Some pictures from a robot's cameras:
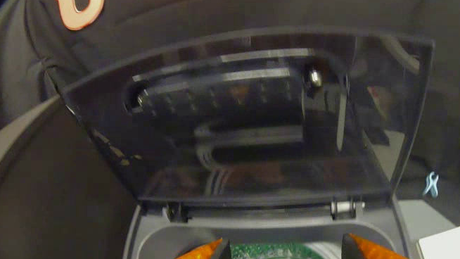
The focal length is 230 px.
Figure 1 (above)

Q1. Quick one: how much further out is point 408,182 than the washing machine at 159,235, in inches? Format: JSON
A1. {"estimate_in": 21}

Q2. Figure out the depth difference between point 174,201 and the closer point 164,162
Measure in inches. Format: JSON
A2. {"estimate_in": 2}

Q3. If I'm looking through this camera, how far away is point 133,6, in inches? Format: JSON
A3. {"estimate_in": 24}

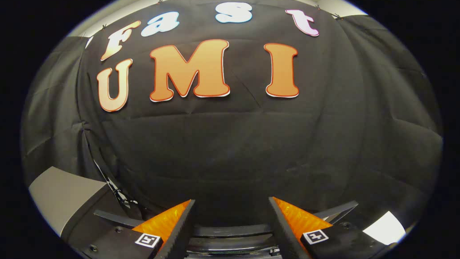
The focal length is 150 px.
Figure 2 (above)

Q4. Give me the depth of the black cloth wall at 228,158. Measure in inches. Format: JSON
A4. {"estimate_in": 28}

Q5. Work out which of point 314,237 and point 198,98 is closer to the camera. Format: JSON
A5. {"estimate": "point 314,237"}

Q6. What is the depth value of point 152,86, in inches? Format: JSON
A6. {"estimate_in": 25}

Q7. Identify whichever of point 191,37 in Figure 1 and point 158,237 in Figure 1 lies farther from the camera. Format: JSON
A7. {"estimate": "point 191,37 in Figure 1"}

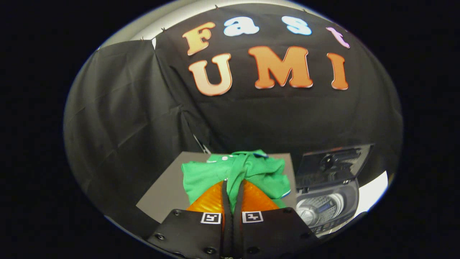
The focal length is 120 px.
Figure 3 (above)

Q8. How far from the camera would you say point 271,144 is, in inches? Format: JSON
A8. {"estimate_in": 37}

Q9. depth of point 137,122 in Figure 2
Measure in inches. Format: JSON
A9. {"estimate_in": 27}

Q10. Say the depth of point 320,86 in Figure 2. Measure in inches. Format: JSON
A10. {"estimate_in": 24}

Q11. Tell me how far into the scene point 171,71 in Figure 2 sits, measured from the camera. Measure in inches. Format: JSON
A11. {"estimate_in": 24}

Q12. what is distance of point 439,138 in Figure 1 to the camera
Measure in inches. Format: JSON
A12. {"estimate_in": 25}

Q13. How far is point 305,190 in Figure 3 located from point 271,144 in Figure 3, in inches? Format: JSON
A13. {"estimate_in": 23}

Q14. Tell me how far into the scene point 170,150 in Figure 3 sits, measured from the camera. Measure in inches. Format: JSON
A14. {"estimate_in": 36}

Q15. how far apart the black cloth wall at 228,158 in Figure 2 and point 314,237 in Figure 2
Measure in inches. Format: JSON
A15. {"estimate_in": 26}

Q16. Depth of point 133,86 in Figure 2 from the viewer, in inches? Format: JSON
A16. {"estimate_in": 25}

